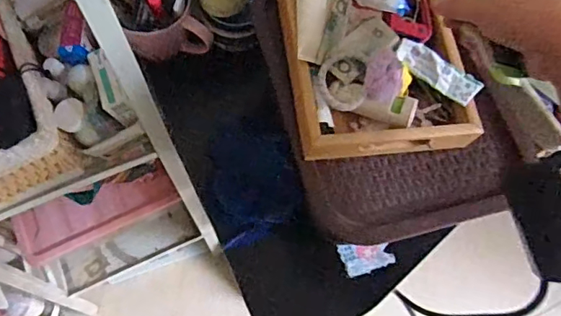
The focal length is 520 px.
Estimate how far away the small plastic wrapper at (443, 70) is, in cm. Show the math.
Endpoints: (397, 46), (475, 97)
True span ≈ 8.3 cm
Span in the image = sqrt((475 - 397)^2 + (97 - 46)^2) = 93 px
Depth = focal length * true span / span in the image = 520 * 8.3 / 93 = 46.4 cm
